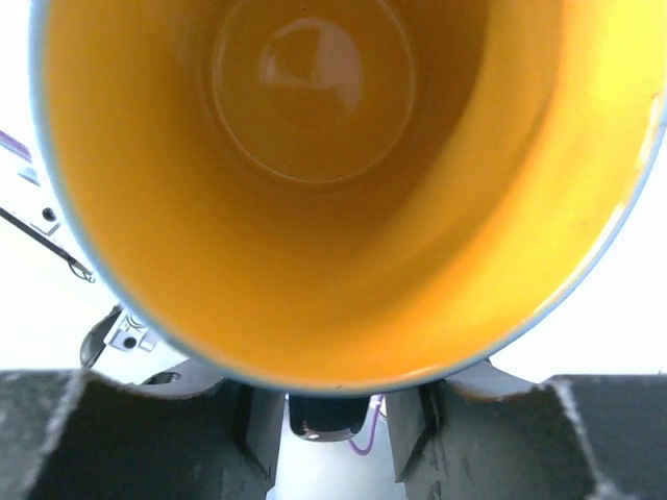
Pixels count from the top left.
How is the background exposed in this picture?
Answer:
Very bright and washed out.
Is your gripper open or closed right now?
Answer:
The gripper is open, with a gap between its two jaws.
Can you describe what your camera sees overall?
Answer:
A round vessel with a glossy yellow-orange interior and a pale bluish rim fills most of the view, with its open end facing the camera. Two dark gripper jaws reach in from the bottom corners. Behind them is a bright white background with some metal parts, dark pieces and a purple cable.
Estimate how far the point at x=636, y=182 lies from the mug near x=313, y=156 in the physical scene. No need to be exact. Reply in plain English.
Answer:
It comes to 10 cm.
